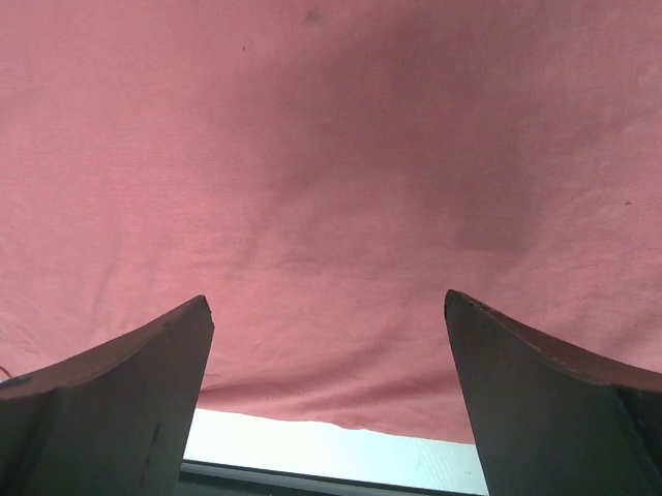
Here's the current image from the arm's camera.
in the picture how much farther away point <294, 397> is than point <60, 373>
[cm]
about 18.4 cm
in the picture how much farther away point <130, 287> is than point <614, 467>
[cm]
about 20.6 cm
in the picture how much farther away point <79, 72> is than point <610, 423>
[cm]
about 13.6 cm
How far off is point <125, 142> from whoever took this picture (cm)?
about 20.7 cm
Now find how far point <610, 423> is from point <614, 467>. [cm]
about 0.8 cm
